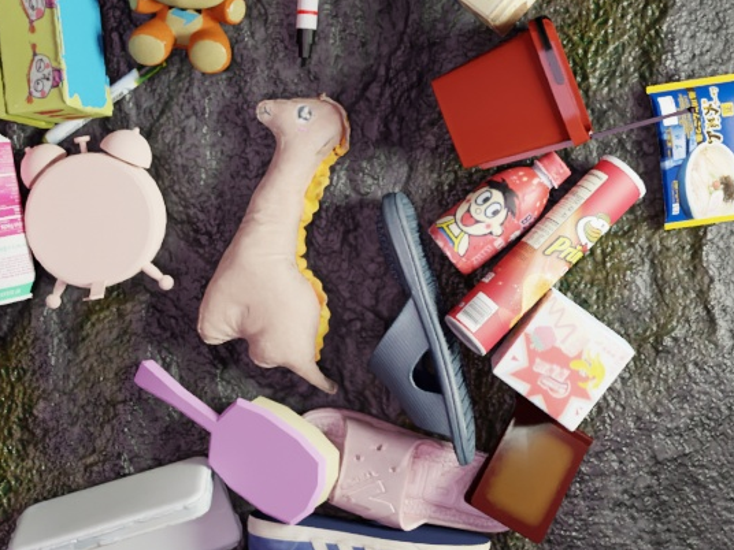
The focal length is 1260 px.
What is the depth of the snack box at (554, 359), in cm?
117.2
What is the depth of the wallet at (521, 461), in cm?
119.3
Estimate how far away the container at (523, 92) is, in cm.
112.4
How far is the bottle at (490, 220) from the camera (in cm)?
117.9
